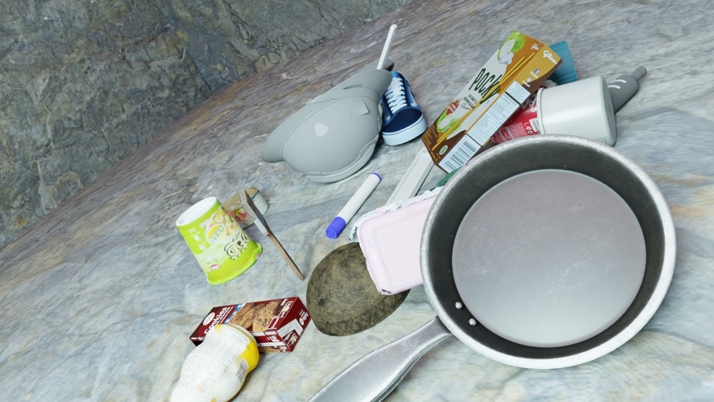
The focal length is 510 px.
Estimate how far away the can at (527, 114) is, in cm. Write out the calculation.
Opposite edges: (555, 82), (496, 143)
True size: about 11.5 cm
Size in pixels = sqrt((555 - 496)^2 + (143 - 82)^2) = 85 px
Depth = focal length * true size / size in pixels = 510 * 11.5 / 85 = 69.0 cm
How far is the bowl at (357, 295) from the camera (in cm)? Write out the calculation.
Opposite edges: (365, 258), (311, 318)
True size: about 8.7 cm
Size in pixels = sqrt((365 - 311)^2 + (318 - 258)^2) = 81 px
Depth = focal length * true size / size in pixels = 510 * 8.7 / 81 = 54.8 cm
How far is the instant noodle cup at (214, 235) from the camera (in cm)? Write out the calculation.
Opposite edges: (194, 204), (241, 274)
True size: about 12.9 cm
Size in pixels = sqrt((241 - 194)^2 + (274 - 204)^2) = 84 px
Depth = focal length * true size / size in pixels = 510 * 12.9 / 84 = 78.3 cm
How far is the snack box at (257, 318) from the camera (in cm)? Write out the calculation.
Opposite edges: (192, 333), (308, 322)
True size: about 13.5 cm
Size in pixels = sqrt((308 - 192)^2 + (333 - 322)^2) = 117 px
Depth = focal length * true size / size in pixels = 510 * 13.5 / 117 = 58.8 cm
